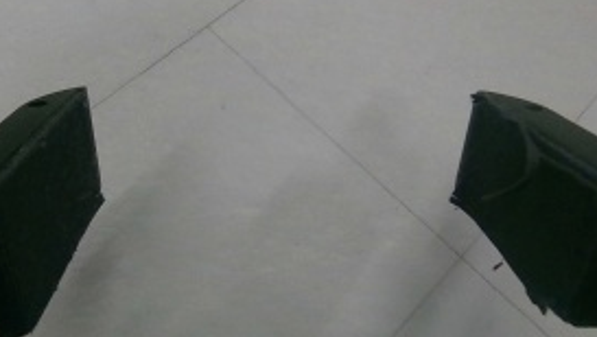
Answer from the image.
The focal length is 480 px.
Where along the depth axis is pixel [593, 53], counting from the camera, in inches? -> It's 5.9 in away.
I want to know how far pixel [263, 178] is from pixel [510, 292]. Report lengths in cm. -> My estimate is 6.5 cm.
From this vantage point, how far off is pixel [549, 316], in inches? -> Close to 4.6 in.
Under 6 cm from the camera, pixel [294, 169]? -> Nope
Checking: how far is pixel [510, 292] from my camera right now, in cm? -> Close to 11.8 cm.
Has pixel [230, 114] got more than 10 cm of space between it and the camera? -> Yep
